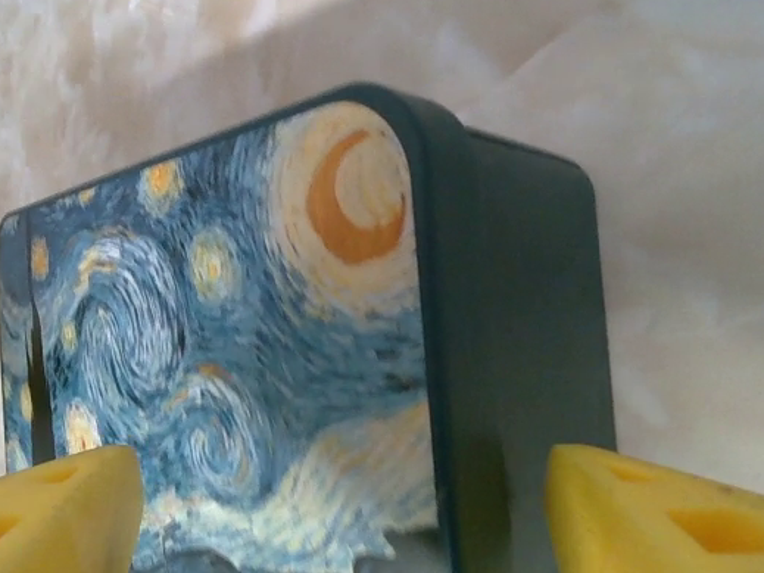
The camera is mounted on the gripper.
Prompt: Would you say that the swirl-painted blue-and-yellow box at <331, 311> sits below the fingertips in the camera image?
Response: no

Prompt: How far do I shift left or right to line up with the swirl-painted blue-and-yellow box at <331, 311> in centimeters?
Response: left by 0.2 cm

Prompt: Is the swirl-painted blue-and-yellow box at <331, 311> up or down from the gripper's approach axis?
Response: up

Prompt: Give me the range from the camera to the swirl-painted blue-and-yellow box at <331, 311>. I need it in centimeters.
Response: 9.3 cm

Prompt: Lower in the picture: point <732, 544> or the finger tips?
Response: point <732, 544>

